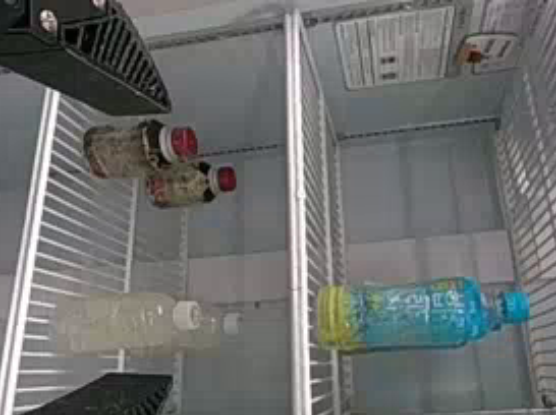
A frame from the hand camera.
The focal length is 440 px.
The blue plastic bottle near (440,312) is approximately 61 millimeters in width.
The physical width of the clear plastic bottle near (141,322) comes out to 62 millimeters.
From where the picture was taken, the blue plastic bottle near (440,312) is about 419 millimeters away.
